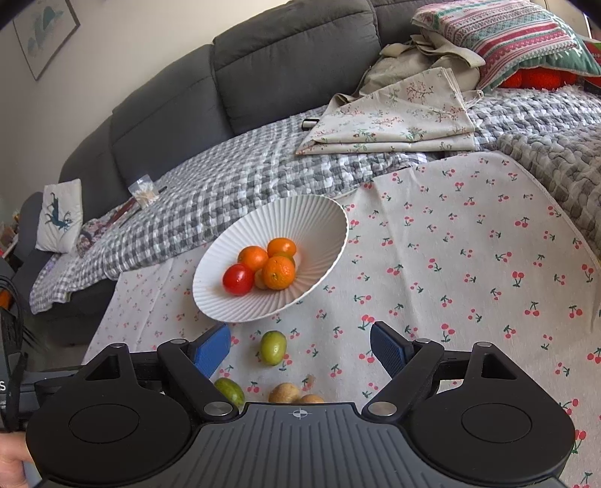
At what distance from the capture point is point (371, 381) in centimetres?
21.1

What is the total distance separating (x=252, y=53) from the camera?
2.443 feet

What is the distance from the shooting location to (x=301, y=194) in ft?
1.42

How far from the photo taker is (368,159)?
411 millimetres

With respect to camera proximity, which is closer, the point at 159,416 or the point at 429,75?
the point at 159,416

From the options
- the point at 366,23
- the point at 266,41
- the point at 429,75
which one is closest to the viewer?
the point at 429,75

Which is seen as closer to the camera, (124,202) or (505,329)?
(505,329)

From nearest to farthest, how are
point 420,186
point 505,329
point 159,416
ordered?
point 159,416, point 505,329, point 420,186

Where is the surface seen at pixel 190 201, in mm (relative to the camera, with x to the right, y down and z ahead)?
(-227, -120, 532)

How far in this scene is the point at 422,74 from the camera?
1.386ft

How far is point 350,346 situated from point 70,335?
1391 mm

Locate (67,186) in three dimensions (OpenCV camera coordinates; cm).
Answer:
(-116.5, -36.7, 99.6)

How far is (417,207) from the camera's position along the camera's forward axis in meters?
0.34

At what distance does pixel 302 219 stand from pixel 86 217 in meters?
1.27

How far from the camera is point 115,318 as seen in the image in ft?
1.53

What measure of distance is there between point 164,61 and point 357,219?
1.20m

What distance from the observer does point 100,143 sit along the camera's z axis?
99.1cm

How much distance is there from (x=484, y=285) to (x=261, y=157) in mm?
470

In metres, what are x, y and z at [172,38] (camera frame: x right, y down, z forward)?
(-0.562, -0.968, 0.839)

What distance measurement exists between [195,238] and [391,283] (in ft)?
1.21

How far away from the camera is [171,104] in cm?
86.3

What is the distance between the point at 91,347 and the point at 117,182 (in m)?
0.91
